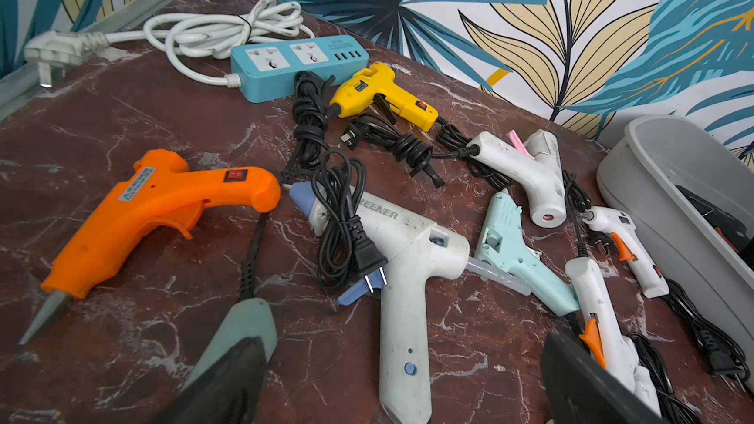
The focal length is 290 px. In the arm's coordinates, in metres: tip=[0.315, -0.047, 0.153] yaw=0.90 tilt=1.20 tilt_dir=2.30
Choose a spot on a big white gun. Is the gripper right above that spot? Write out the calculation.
Big white gun: pixel (410, 265)
Where the gripper would land: (317, 397)
Offset right in the picture ≈ 0.055 m
Offset up in the picture ≈ 0.082 m
Picture right, in the arm's axes = (cos(yaw), sin(yaw)) = (cos(0.90), sin(0.90)) = (0.622, 0.783)
Picture up, in the arm's axes = (-sin(yaw), cos(yaw)) = (-0.783, 0.622)
Move = offset right × picture right + offset up × picture up = 0.055 × (0.622, 0.783) + 0.082 × (-0.783, 0.622) = (-0.030, 0.094) m
New position = tip + move = (0.315, -0.047) + (-0.030, 0.094) = (0.285, 0.047) m
Length of the move = √((-0.030)² + 0.094²) = 0.099 m
Lined up (within 0.02 m)? 0.099 ≥ 0.02, so no
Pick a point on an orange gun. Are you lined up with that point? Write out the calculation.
Orange gun: pixel (166, 203)
Where the gripper would land: (317, 397)
Offset right in the picture ≈ -0.125 m
Offset up in the picture ≈ 0.098 m
Picture right, in the arm's axes = (cos(yaw), sin(yaw)) = (cos(0.90), sin(0.90)) = (0.622, 0.783)
Picture up, in the arm's axes = (-sin(yaw), cos(yaw)) = (-0.783, 0.622)
Move = offset right × picture right + offset up × picture up = -0.125 × (0.622, 0.783) + 0.098 × (-0.783, 0.622) = (-0.154, -0.037) m
New position = tip + move = (0.315, -0.047) + (-0.154, -0.037) = (0.161, -0.084) m
Length of the move = √((-0.154)² + (-0.037)²) = 0.158 m
Lined up (within 0.02 m)? 0.158 ≥ 0.02, so no
